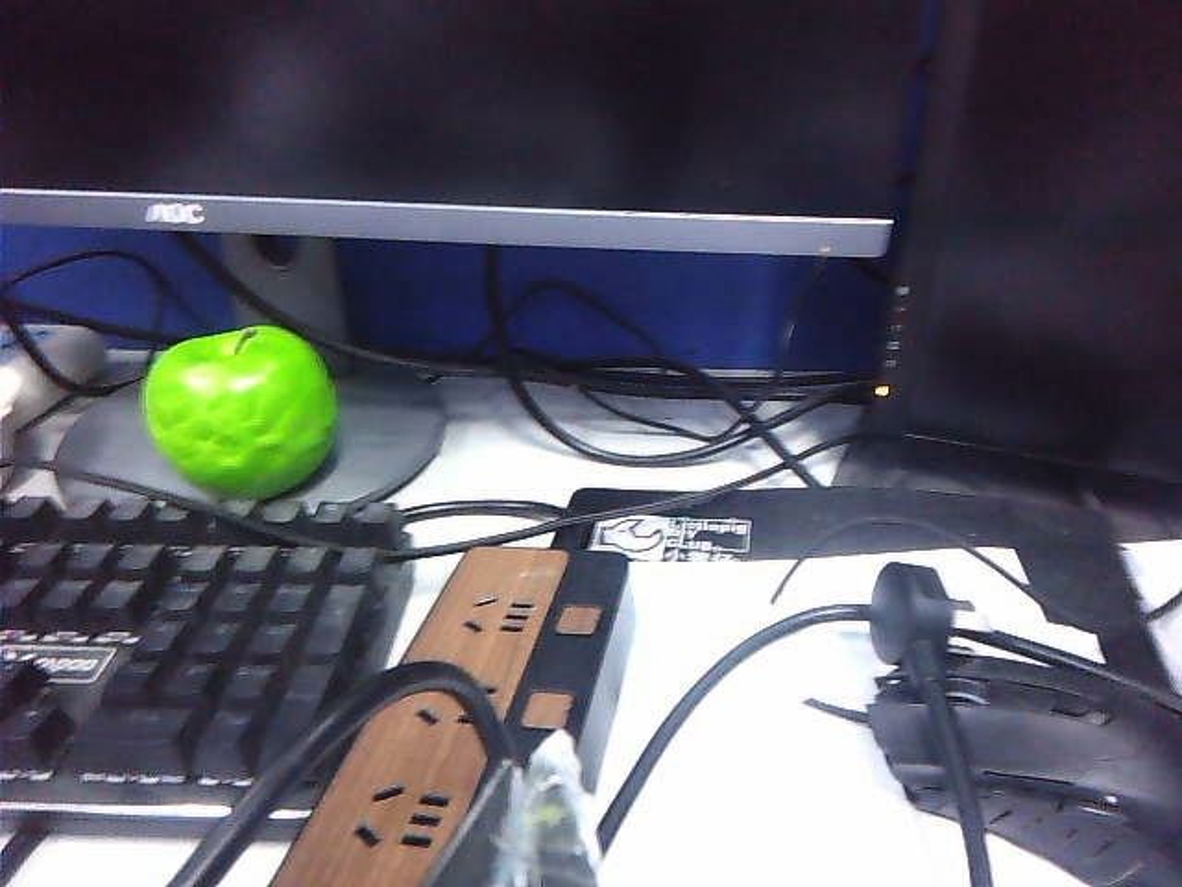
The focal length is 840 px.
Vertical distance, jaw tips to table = 15.8 cm.
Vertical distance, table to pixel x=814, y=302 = 3.6 cm.
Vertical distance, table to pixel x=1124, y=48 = 19.7 cm.
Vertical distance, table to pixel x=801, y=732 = 0.0 cm.
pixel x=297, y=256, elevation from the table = 10.1 cm.
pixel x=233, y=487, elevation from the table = 4.0 cm.
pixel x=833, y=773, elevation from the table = 0.0 cm.
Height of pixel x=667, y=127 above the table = 17.4 cm.
